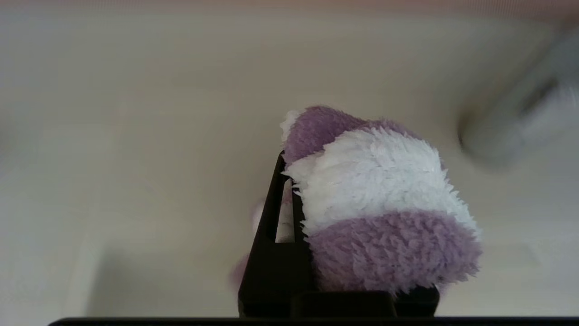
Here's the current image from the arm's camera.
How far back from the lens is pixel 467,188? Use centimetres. 27.4 cm
